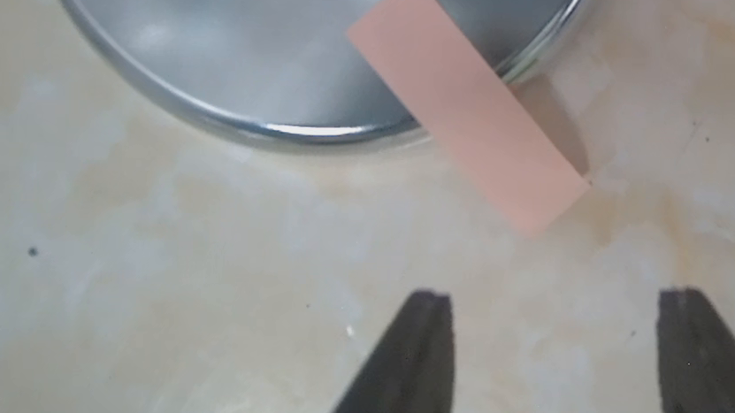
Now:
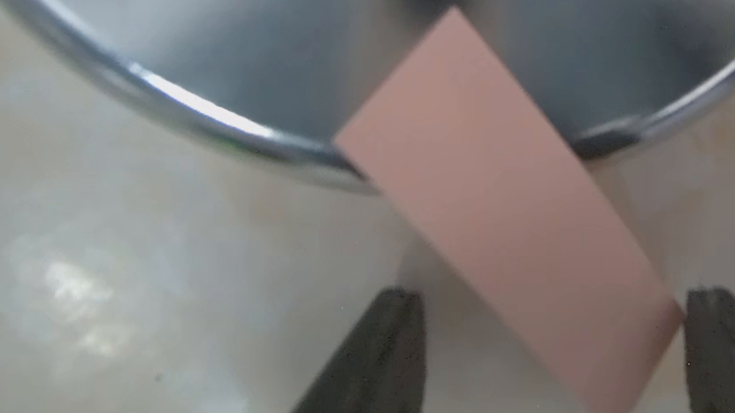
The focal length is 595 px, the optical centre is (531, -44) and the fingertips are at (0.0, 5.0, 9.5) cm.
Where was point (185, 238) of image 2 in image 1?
[300, 219]
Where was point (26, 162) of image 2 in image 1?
[200, 201]
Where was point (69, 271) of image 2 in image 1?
[241, 255]
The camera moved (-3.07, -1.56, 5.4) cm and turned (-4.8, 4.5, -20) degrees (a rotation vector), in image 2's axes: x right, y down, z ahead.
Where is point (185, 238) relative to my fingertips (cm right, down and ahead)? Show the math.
Same point in image 1: (300, 219)
Lens distortion: small
Without the rotation = (300, 219) rotated by (4.8, -4.5, 20) degrees = (183, 69)
Disparity in y = 69 − 238 = -169 px
Pixels from centre = 69 − (-44) = 113 px
Depth = (focal length × move down − pixels from centre × move ahead) ÷ disparity = (595 × (-1.56) − 113 × 5.4) ÷ (-169) = (-928.2 − 610.2) ÷ (-169) = -1538.4 ÷ (-169) = 9.1 cm
Right of the camera ≈ -5.3 cm
Down from the camera ≈ 4.0 cm
From the fingertips = (right, down, depth) − fingertips = (-5.3, 4.0, 9.1) − (0.0, 5.0, 9.5) = (-5.3, -1.0, -0.4) cm
Between the fingers? no
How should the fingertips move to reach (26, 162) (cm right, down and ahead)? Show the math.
Same point in image 1: (200, 201)
Lens distortion: small, but non-square pixels can throw off triangulation
Depth ≈ 8.2 cm
Right of the camera = (x − centre x) × depth ÷ focal length = (26 − 531) × 8.2 ÷ 595 = -7.0 cm
Down from the camera = (y − centre y) × depth ÷ focal length = (162 − (-44)) × 8.2 ÷ 595 = 2.8 cm
From the fingertips = (right, down, depth) − fingertips = (-7.0, 2.8, 8.2) − (0.0, 5.0, 9.5) = (-7.0, -2.2, -1.3) cm
Between the fingers? no
